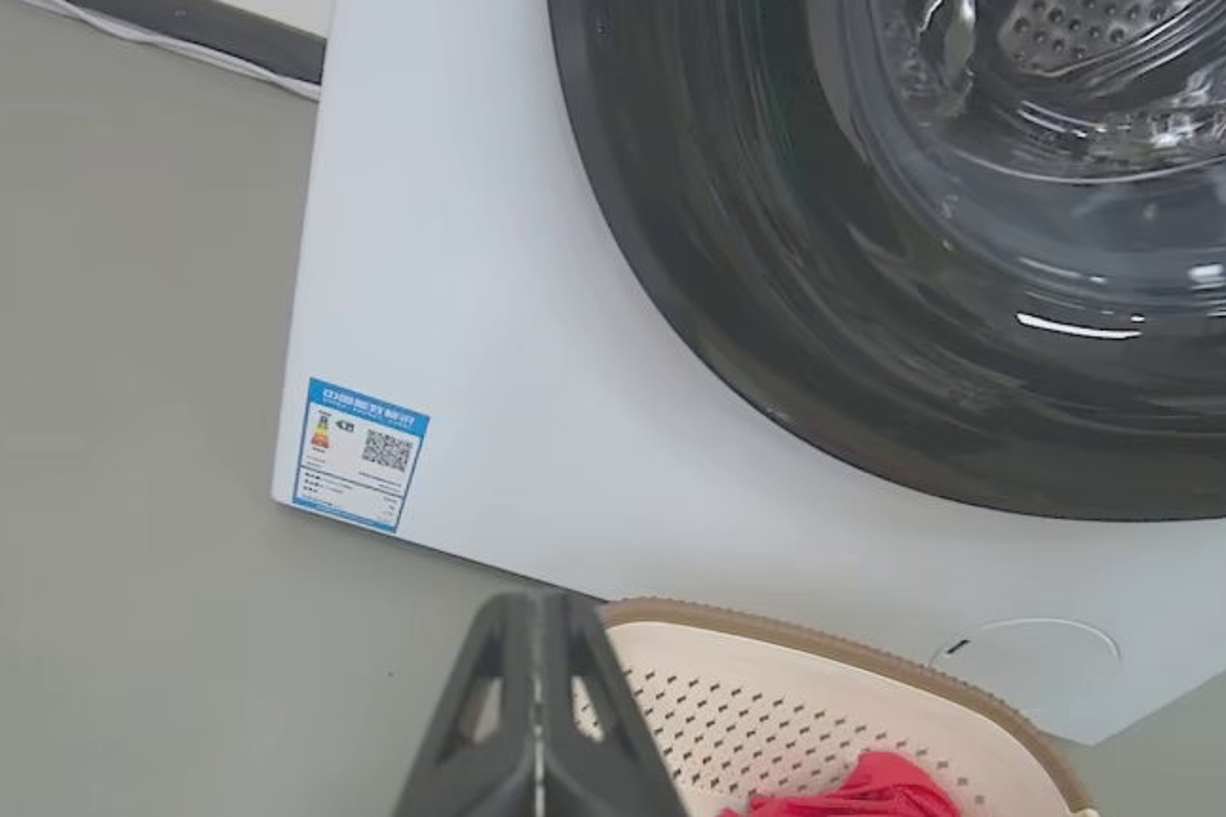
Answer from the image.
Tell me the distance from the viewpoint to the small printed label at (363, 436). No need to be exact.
It's about 53cm away.
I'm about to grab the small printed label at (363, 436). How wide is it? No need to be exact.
Around 7cm, I'd say.
